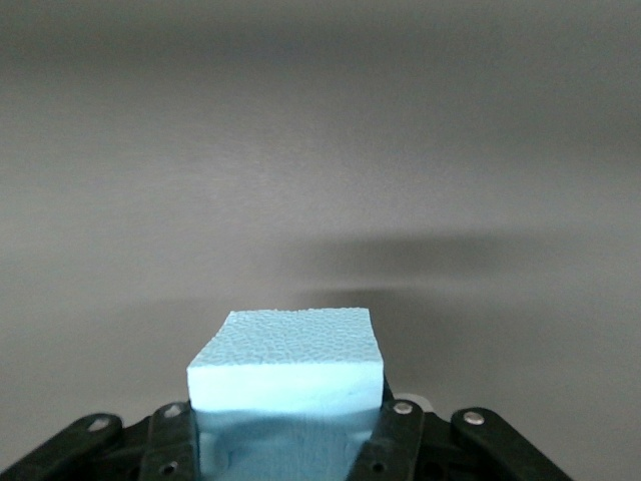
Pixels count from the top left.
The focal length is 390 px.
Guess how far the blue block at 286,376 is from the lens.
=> Approx. 4.4 inches
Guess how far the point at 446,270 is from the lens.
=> Approx. 10.8 inches
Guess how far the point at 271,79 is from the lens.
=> Approx. 10.4 inches
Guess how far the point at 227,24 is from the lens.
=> Approx. 10.3 inches
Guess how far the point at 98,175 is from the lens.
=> Approx. 10.8 inches
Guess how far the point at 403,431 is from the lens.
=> Approx. 4.0 inches
